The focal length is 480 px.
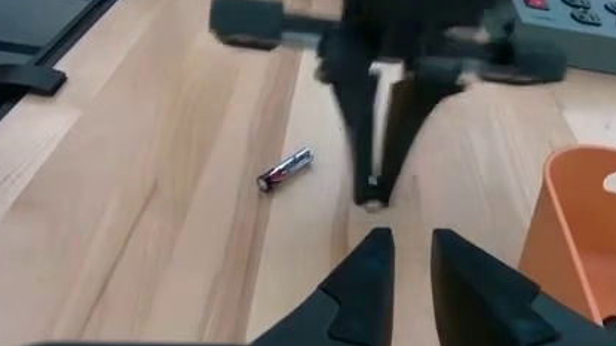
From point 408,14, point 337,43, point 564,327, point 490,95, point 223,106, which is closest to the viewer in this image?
point 564,327

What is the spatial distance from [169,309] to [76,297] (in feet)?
0.14

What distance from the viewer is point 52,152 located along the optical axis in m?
0.32

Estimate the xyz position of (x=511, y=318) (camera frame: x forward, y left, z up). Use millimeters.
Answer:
(63, -28, -20)

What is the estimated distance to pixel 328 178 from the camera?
31.8cm

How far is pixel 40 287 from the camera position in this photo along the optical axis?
248 mm

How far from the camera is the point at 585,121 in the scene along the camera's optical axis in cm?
38.9

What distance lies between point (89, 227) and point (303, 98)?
0.18 meters

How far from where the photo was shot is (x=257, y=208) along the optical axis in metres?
0.29

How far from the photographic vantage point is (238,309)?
24.4 centimetres

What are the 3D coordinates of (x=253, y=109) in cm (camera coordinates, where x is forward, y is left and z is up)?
(36.6, 4.0, 4.8)

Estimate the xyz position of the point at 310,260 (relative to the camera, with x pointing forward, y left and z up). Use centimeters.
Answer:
(26.8, -0.2, -4.8)

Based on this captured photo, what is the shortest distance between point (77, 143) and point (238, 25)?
0.16 m

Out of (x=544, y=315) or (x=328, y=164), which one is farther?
(x=328, y=164)

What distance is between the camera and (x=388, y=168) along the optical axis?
0.26 m

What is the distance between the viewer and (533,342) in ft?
0.19

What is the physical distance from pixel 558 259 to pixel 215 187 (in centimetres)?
19.9

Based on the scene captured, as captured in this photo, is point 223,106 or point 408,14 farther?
point 223,106

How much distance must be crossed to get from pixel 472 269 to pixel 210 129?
285 mm

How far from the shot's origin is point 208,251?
26.9 centimetres

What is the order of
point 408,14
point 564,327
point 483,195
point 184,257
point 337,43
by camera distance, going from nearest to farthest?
point 564,327 < point 408,14 < point 337,43 < point 184,257 < point 483,195

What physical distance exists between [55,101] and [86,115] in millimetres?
27

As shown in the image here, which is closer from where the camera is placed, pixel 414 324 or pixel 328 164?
pixel 414 324
